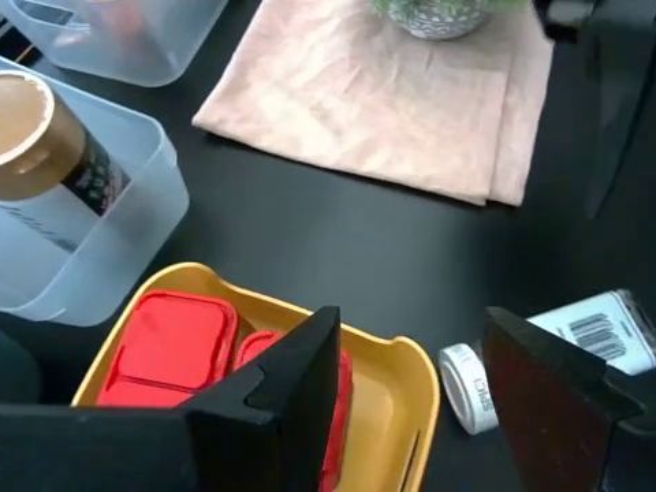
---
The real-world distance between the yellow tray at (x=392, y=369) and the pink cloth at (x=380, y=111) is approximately 192 mm.
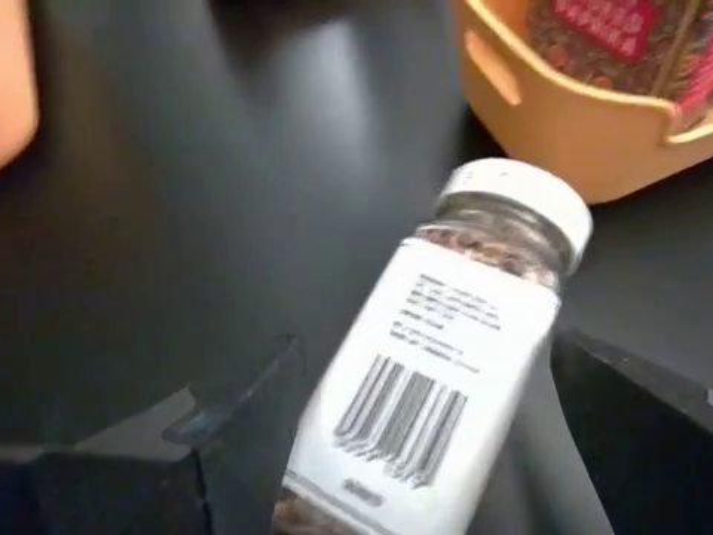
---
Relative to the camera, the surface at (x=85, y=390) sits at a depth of 169 mm.
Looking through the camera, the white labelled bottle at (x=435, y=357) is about 107 mm away.
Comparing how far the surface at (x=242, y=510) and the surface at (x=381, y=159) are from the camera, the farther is the surface at (x=381, y=159).
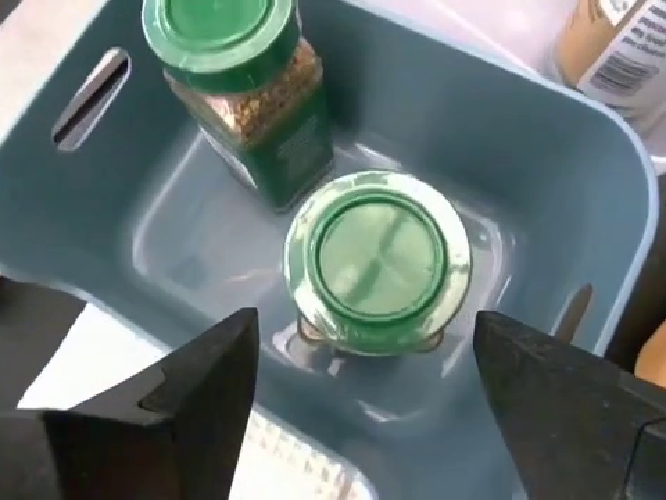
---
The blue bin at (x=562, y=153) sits 164 mm from the camera.
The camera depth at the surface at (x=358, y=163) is 226 mm.
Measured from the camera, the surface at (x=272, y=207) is 214 mm away.
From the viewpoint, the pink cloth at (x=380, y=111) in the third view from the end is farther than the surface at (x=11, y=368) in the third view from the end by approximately 99 mm.
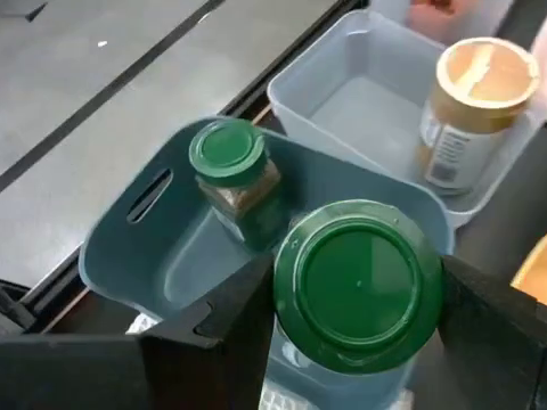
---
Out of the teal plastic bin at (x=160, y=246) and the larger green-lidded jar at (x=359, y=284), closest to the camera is the larger green-lidded jar.
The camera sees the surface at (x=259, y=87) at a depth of 369 mm.
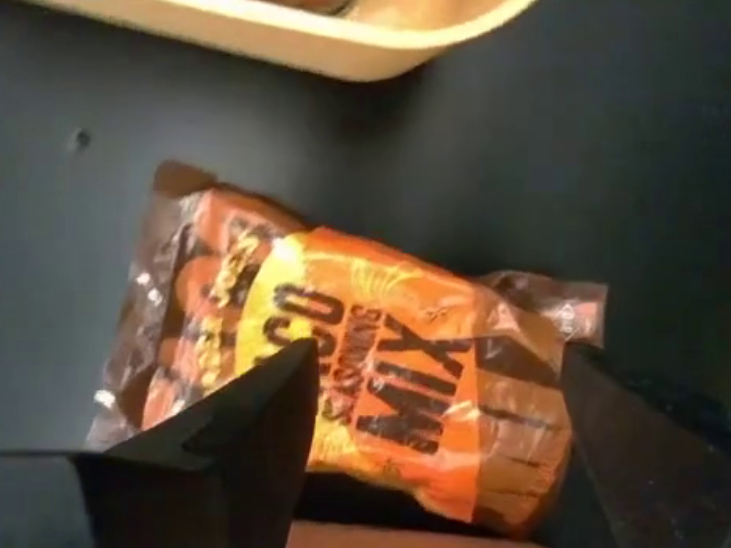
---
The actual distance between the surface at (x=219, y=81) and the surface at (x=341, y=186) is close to 41 mm.
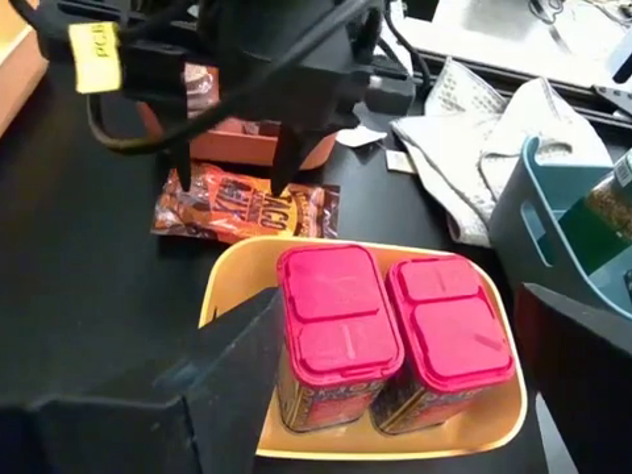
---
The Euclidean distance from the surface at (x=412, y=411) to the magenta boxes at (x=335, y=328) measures 59 mm.
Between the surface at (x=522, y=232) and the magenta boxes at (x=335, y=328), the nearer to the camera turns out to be the magenta boxes at (x=335, y=328).
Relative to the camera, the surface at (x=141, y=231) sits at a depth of 298 mm.
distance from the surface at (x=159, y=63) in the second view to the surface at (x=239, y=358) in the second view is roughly 171 mm
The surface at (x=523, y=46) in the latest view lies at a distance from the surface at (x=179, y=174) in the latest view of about 531 mm.
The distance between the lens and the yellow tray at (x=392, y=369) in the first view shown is 240 mm.
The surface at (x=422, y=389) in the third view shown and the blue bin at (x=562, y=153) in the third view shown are 113 mm apart.
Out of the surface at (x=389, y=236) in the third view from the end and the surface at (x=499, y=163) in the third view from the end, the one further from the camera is the surface at (x=499, y=163) in the third view from the end.
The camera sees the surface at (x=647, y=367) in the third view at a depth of 186 mm.
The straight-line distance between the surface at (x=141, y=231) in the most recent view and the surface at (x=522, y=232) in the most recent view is 255 mm.
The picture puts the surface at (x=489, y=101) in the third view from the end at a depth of 202 mm.
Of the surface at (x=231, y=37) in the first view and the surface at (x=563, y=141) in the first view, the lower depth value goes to the surface at (x=563, y=141) in the first view.
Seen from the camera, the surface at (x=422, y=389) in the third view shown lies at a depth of 204 mm.
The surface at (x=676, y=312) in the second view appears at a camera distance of 144 mm.
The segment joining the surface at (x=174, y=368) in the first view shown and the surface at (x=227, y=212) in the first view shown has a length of 147 mm.
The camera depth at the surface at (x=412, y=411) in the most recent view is 196 mm.
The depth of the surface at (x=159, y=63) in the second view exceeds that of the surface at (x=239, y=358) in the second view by 88 mm.
